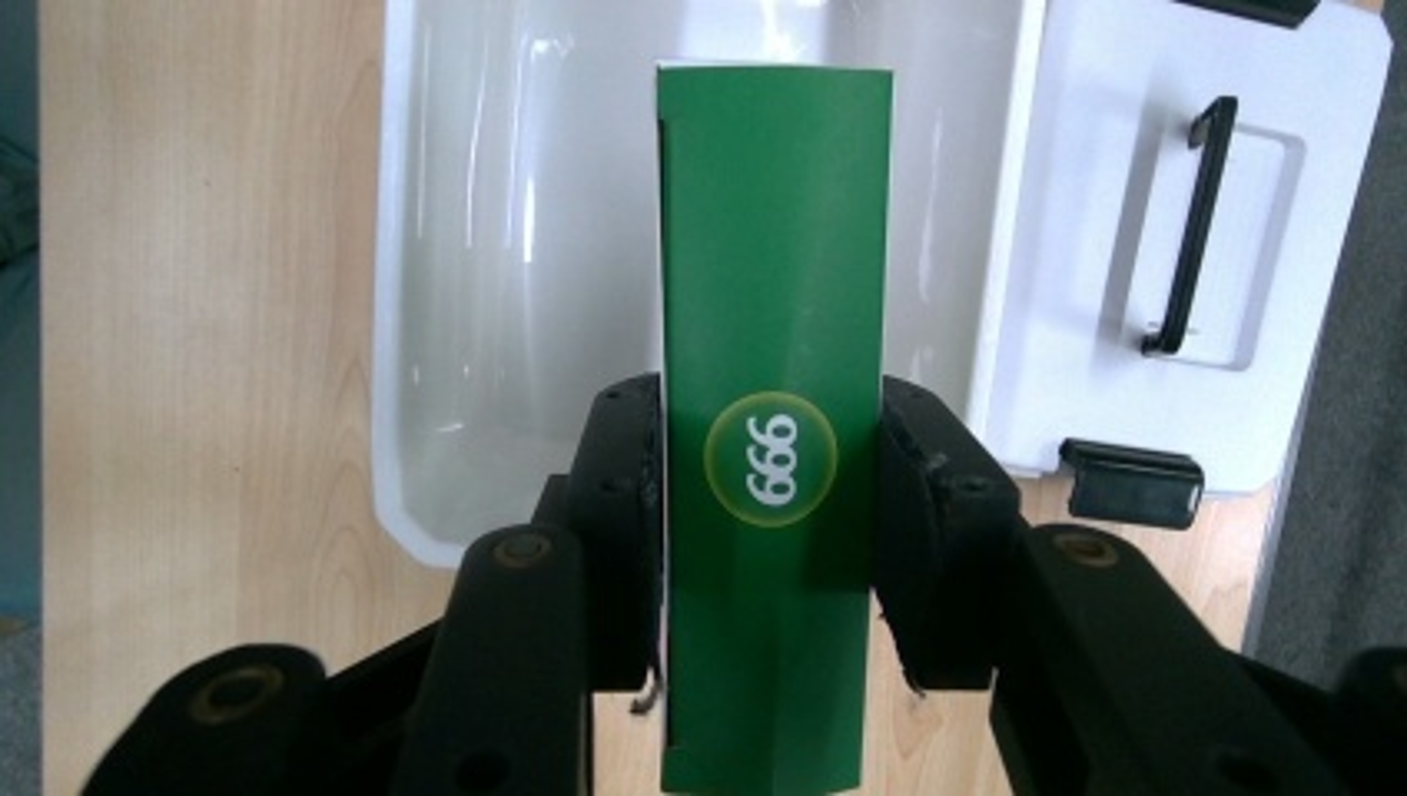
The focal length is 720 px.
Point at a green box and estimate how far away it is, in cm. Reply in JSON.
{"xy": [774, 131], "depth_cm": 8.3}
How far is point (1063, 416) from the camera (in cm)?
33.1
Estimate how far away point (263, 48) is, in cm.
29.5
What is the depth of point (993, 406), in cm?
32.7
